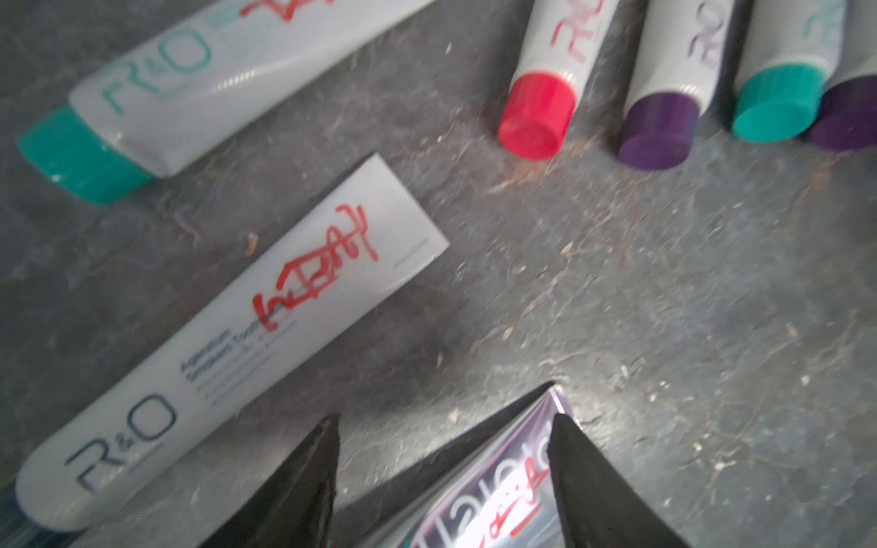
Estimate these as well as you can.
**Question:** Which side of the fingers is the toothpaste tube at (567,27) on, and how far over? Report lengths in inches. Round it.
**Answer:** Right by 2 inches.

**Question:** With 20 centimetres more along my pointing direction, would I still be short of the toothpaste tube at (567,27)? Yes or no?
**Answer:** No.

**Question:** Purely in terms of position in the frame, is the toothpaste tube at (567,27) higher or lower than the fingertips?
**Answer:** Higher.

